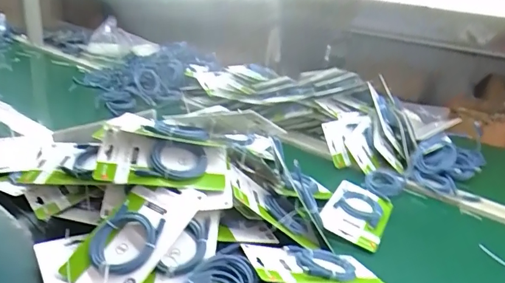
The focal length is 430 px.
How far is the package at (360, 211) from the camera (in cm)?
74.4
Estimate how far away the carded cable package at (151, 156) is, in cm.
60.9
